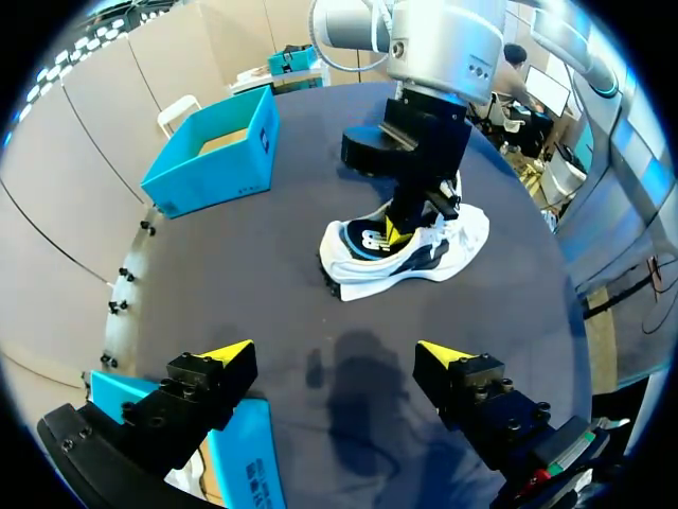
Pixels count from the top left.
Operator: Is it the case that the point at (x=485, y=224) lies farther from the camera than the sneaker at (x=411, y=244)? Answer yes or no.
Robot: yes
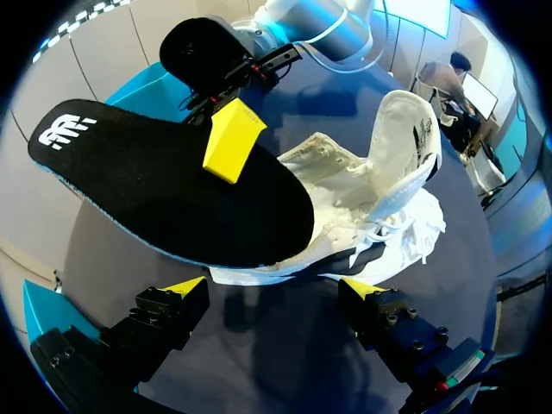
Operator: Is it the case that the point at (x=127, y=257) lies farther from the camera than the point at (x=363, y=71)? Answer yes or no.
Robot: no
